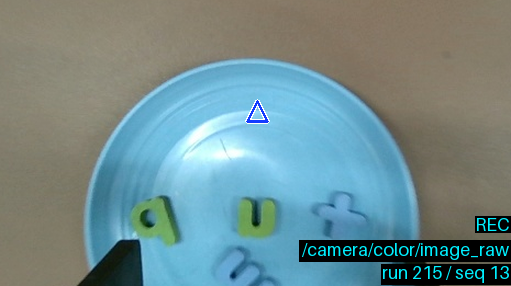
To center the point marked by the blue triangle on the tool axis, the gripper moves 0.5 inches left and 1.9 inches up.
